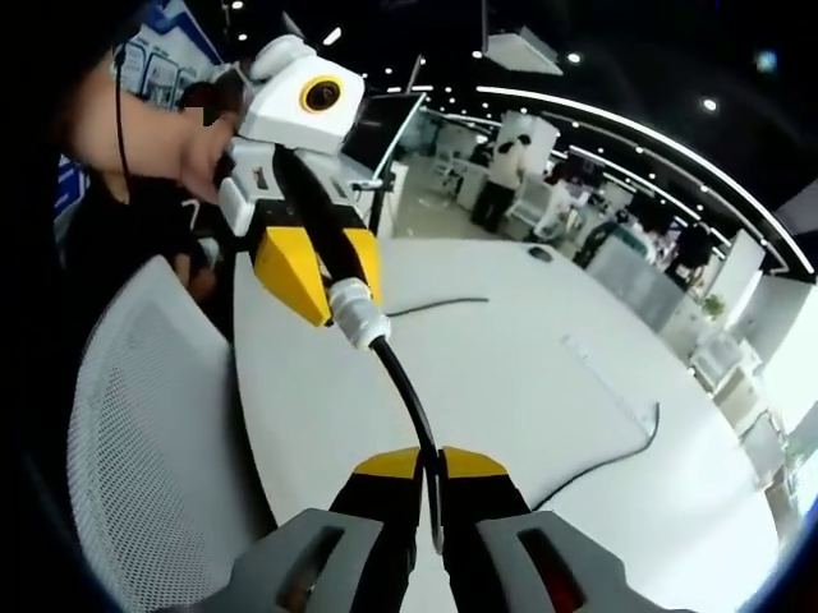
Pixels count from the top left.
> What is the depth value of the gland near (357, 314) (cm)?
10.7 centimetres
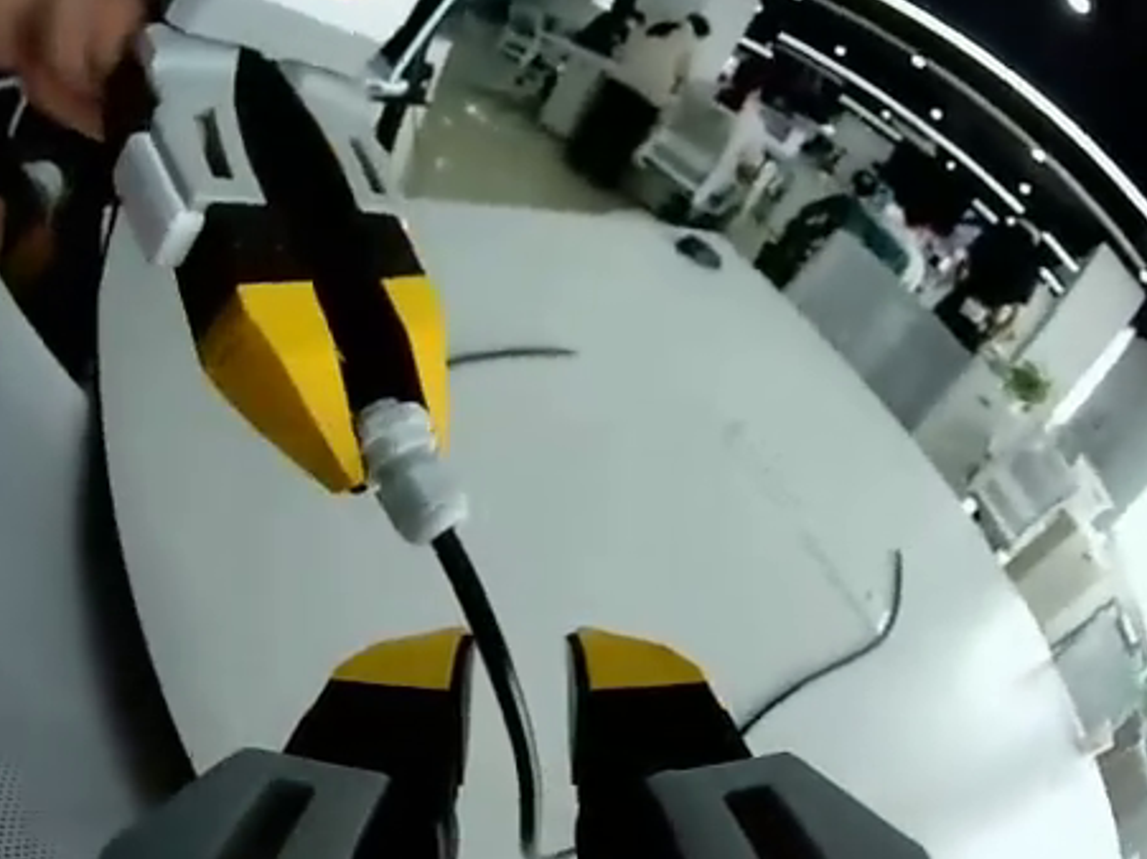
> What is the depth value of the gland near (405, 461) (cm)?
11.2 centimetres
